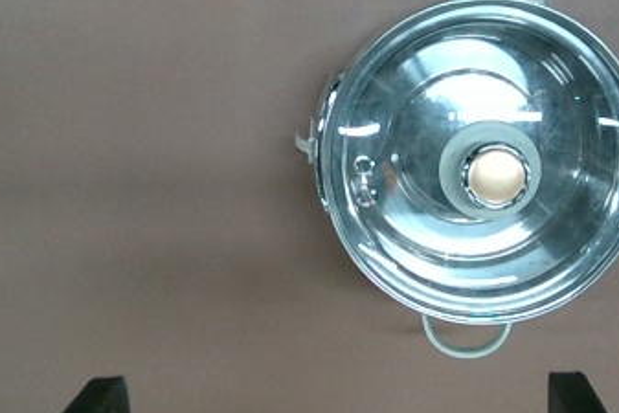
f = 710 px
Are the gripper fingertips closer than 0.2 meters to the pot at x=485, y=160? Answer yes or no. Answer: no
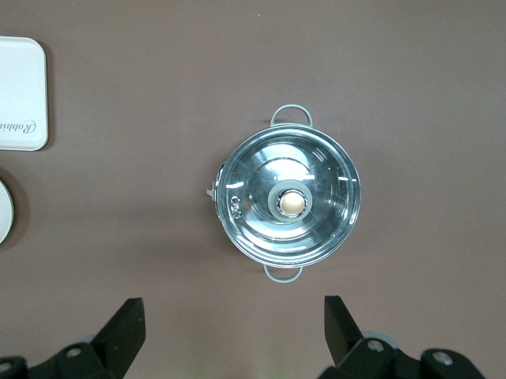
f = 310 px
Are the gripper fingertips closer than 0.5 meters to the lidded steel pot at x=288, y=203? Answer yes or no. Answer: yes
